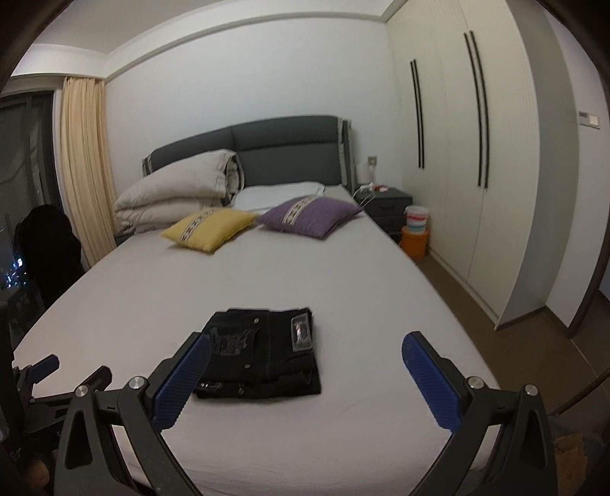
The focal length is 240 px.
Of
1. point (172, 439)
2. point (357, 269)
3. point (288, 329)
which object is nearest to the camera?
point (172, 439)

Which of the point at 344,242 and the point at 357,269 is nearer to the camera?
the point at 357,269

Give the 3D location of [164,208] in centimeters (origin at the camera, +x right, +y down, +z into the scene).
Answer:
(-95.7, -37.1, 138.8)

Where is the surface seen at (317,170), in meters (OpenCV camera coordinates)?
(0.124, -0.767, 1.855)

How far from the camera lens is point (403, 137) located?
1.841 meters

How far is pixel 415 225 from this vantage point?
1649 mm

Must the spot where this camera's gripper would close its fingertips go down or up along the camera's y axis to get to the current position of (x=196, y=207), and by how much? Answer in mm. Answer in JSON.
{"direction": "up", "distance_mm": 399}

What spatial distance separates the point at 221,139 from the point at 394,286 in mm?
1855

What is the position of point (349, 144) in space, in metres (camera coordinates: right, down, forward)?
(0.406, -1.023, 1.824)

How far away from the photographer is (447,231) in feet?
4.785

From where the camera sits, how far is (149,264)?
0.954 metres

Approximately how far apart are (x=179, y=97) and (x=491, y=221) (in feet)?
8.705

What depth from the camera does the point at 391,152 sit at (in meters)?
1.945

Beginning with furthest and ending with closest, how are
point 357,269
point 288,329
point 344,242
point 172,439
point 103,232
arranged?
point 103,232 > point 344,242 > point 357,269 > point 288,329 > point 172,439

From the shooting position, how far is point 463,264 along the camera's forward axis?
1.301 meters

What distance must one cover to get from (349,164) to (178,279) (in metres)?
1.645

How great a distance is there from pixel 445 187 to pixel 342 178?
855 mm

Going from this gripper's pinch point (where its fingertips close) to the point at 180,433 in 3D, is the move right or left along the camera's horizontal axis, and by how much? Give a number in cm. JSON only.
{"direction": "left", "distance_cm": 19.9}

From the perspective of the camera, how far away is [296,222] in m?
1.027

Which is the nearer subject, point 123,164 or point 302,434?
point 302,434

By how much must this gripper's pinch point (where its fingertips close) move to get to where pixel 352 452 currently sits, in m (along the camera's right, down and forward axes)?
(0.066, 0.223, 0.108)

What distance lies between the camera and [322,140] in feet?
5.920

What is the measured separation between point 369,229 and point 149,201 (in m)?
1.475

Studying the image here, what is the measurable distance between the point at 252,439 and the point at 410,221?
1769 millimetres

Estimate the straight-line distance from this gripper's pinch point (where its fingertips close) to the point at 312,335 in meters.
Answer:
0.339

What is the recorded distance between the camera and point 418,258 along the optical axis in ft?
5.727
